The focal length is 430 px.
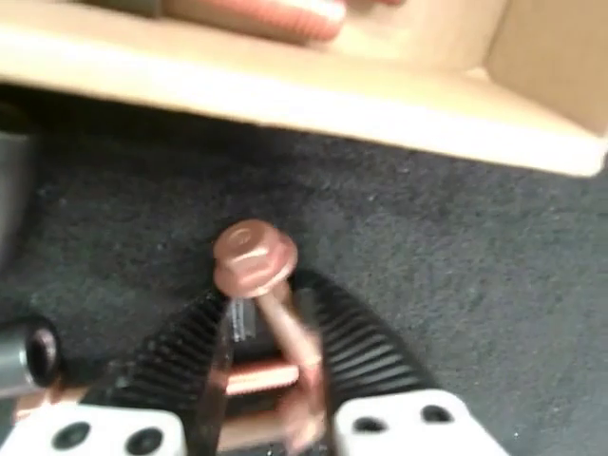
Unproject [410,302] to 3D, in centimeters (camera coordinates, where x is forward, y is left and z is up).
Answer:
(14.5, -3.8, -2.8)

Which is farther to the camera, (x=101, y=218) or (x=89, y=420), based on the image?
(x=101, y=218)

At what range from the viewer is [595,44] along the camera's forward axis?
8.4 centimetres

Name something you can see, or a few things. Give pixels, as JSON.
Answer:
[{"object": "bolt", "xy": [255, 257]}, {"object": "box", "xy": [380, 106]}]

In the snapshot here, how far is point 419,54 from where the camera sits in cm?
11.4

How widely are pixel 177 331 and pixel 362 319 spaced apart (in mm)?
42

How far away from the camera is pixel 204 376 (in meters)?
0.087

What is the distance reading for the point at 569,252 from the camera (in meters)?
0.143

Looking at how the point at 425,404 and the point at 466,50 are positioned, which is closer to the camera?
the point at 425,404

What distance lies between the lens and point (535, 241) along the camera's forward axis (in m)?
0.140

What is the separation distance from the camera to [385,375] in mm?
86

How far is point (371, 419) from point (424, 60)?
8.8 centimetres

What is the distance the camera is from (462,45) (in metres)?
0.113

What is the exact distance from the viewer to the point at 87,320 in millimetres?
137

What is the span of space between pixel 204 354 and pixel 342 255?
58mm

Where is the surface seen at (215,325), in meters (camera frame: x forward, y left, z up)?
(0.100, 0.019, -0.024)

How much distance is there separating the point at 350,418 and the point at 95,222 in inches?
3.52
